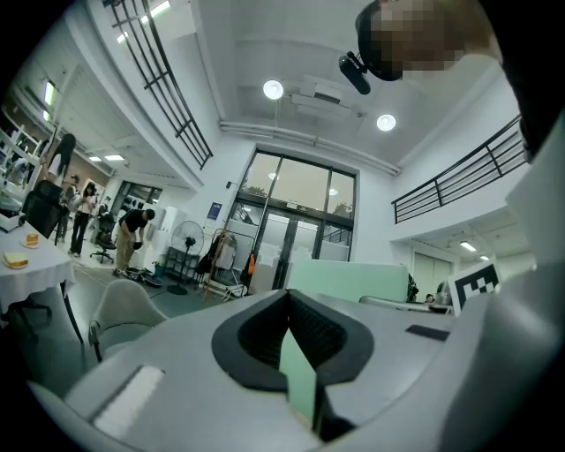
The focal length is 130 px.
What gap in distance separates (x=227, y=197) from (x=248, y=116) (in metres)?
3.026

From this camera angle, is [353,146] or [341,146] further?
[353,146]

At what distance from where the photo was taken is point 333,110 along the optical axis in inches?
102.51

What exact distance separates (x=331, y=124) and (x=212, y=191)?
156.31 inches

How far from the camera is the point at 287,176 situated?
3.717 metres

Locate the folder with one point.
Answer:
[349, 279]

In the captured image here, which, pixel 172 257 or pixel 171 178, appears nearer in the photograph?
pixel 172 257

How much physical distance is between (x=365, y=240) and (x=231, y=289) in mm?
3342

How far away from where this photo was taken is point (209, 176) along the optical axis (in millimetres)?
3213

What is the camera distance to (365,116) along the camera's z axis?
8.992 feet

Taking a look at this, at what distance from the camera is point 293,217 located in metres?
3.379

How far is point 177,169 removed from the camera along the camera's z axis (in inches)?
89.14

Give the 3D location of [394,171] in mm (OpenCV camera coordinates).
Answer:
(3486, -1704, 3358)

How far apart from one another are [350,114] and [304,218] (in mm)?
3285

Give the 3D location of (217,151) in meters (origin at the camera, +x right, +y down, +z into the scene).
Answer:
(-1.974, -2.193, 3.415)

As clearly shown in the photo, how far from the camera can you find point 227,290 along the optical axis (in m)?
2.513

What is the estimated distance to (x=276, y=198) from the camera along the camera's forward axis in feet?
11.519
